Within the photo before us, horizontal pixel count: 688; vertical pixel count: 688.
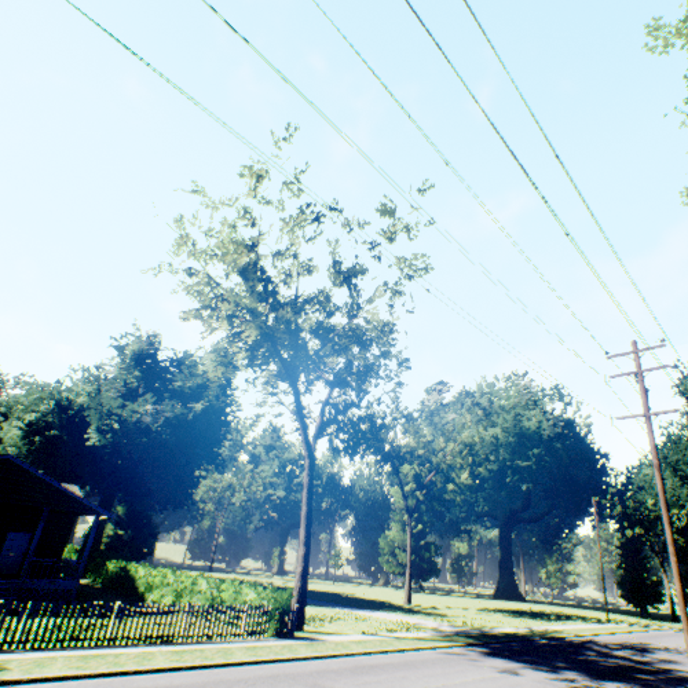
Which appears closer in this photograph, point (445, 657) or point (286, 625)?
point (445, 657)

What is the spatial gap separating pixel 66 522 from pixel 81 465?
15687 millimetres

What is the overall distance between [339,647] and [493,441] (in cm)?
5103

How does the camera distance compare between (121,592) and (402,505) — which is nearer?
(121,592)

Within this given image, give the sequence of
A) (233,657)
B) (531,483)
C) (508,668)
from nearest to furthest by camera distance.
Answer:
(233,657), (508,668), (531,483)

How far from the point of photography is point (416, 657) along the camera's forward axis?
656 inches

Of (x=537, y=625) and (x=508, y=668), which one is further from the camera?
(x=537, y=625)

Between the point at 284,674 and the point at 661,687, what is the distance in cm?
1392

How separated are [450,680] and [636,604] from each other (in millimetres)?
69888

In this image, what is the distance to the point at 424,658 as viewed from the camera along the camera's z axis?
16.5 m

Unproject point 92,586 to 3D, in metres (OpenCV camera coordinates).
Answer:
(-18.54, 18.14, 32.30)

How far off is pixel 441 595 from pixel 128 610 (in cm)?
6327

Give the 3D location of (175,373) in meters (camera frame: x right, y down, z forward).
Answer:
(-16.00, 3.07, 42.64)

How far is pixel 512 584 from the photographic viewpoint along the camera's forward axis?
223 feet

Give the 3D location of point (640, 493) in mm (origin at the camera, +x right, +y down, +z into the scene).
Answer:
(41950, 21337, 59238)

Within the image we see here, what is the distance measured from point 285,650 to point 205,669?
3855mm

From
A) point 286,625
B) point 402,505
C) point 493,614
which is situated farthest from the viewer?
point 402,505

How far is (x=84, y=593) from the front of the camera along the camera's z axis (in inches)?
1092

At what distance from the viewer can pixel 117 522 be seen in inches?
1922

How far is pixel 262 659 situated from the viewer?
13.7 m

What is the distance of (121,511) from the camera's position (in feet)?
159

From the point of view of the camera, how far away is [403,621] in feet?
91.5

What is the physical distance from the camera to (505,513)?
7167cm
